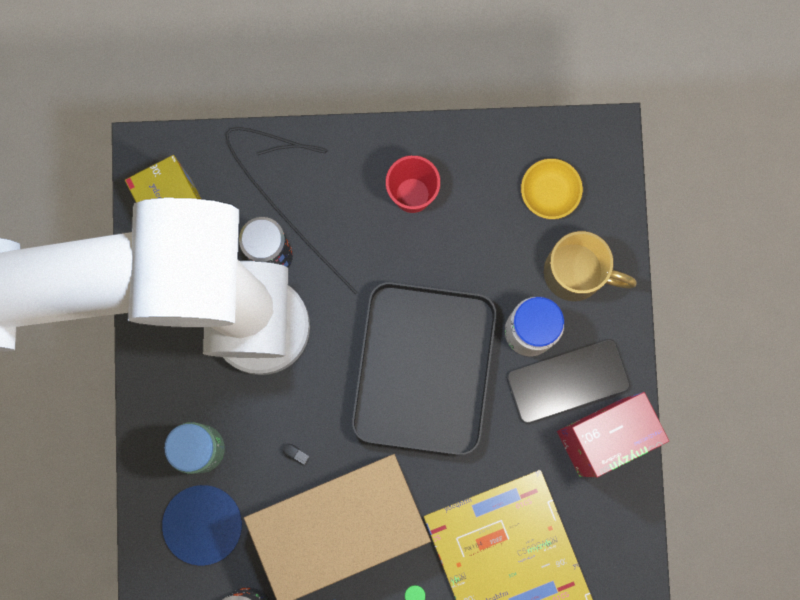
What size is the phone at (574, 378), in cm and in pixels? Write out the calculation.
Real size ≈ 14.3 cm
Edge pixels: (513, 398), (622, 363)
Size in the image = √((622 - 513)² + (398 - 363)²) = 114 px
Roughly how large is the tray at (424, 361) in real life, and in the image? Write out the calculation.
Real size ≈ 20.1 cm
Edge pixels: (413, 448), (435, 288)
Size in the image = √((435 - 413)² + (448 - 288)²) = 162 px
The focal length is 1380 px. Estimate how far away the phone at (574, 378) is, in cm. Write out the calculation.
Depth = focal length × real size / size in the image = 1380 × 14.3 / 114 = 173.1 cm
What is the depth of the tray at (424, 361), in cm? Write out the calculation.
Depth = focal length × real size / size in the image = 1380 × 20.1 / 162 = 171.2 cm
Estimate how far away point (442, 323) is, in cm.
173.5
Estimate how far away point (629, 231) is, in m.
1.752
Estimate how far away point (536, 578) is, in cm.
168.6
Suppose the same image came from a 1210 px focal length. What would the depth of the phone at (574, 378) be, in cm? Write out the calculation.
Depth = focal length × real size / size in the image = 1210 × 14.3 / 114 = 151.8 cm
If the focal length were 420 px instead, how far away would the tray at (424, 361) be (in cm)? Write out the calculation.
Depth = focal length × real size / size in the image = 420 × 20.1 / 162 = 52.1 cm
